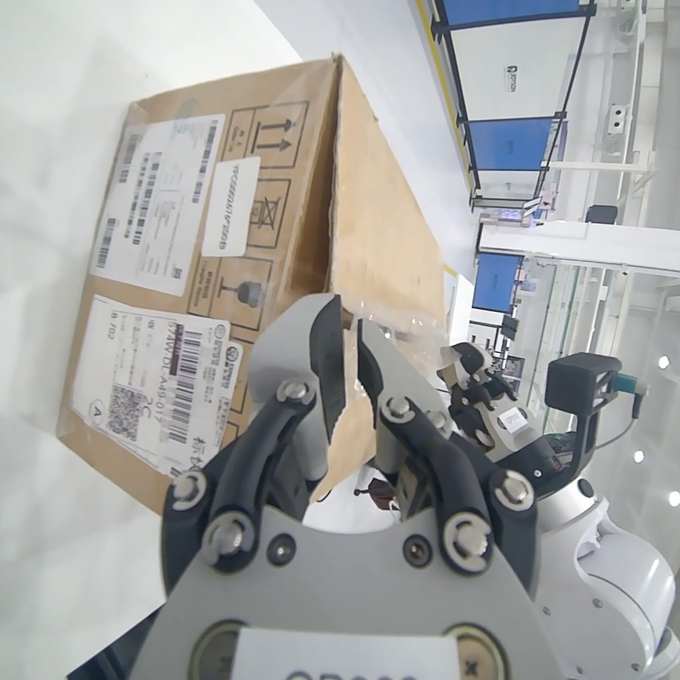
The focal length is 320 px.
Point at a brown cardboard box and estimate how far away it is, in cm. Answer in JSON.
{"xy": [333, 216], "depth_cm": 14.3}
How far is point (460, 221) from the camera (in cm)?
488.1
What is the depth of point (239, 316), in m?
0.150
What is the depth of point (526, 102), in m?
3.152
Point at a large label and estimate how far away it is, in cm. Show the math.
Pixel: (156, 377)
Endpoints: (138, 456), (170, 313)
Size in the image = sqrt((170 - 138)**2 + (456 - 313)**2) = 147 px
Real size ~ 7.8 cm
Depth = focal length * real size / size in the image = 320 * 7.8 / 147 = 17.0 cm
